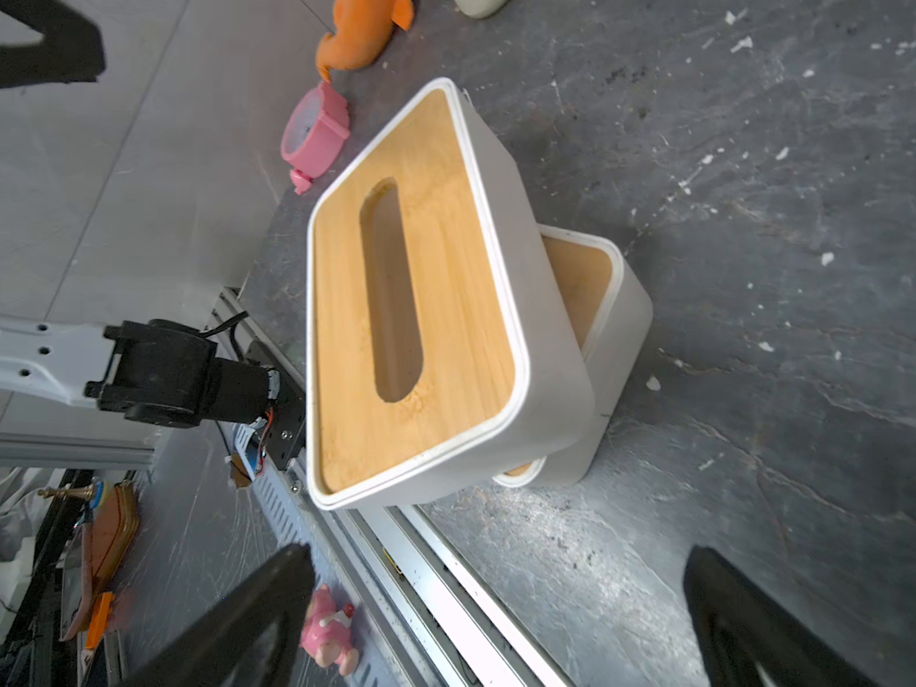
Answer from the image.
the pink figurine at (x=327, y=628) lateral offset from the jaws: Left: 12.5 cm
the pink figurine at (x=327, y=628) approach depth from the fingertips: 9.4 cm
